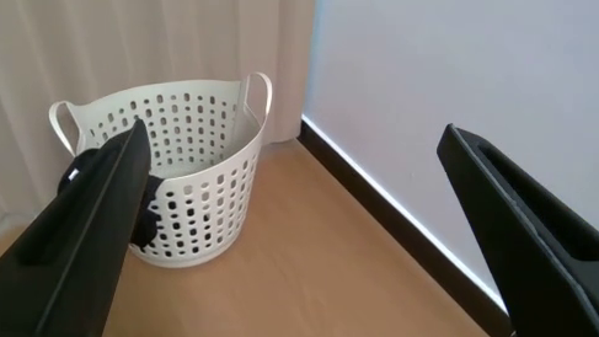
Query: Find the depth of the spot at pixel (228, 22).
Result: roughly 96.0 cm
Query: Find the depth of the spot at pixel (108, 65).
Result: roughly 87.3 cm
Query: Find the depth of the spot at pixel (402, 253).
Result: roughly 104.5 cm
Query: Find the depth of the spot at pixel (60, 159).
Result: roughly 94.2 cm
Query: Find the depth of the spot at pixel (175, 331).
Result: roughly 83.3 cm
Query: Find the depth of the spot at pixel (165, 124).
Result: roughly 104.4 cm
